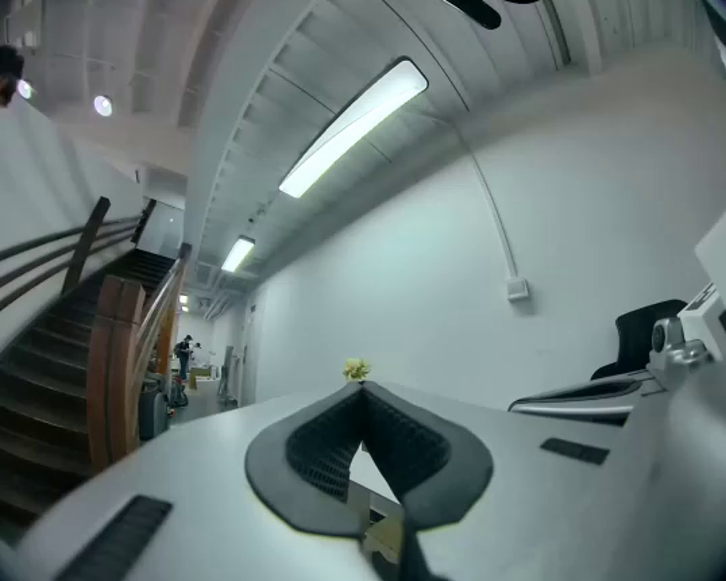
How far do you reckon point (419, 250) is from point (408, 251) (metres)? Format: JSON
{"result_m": 0.08}

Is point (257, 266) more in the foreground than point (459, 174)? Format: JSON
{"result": false}

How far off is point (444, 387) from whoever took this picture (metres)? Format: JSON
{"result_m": 0.87}

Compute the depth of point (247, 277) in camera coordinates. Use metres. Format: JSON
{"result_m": 3.61}

